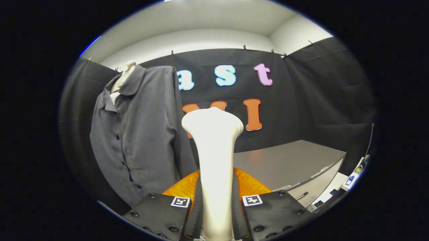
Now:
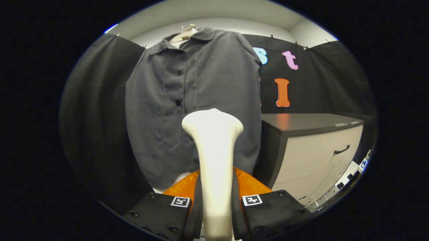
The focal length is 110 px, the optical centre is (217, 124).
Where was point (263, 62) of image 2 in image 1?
[230, 83]
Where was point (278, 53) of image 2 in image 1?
[249, 68]
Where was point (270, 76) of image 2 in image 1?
[238, 98]
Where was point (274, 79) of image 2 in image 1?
[243, 101]
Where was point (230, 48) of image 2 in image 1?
[151, 103]
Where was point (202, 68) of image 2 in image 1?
[130, 131]
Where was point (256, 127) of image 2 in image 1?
hidden
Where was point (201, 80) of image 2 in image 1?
[131, 145]
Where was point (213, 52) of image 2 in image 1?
[136, 111]
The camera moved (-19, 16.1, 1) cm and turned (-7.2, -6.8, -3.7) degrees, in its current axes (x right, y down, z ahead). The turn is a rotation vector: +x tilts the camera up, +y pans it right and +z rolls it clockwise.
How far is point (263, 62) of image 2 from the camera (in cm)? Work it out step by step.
Same point in image 1: (230, 83)
Lens distortion: too large to triangulate
Depth ~ 84.1 cm
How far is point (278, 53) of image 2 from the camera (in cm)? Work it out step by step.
Same point in image 1: (249, 68)
Lens distortion: too large to triangulate
Depth ~ 79.4 cm
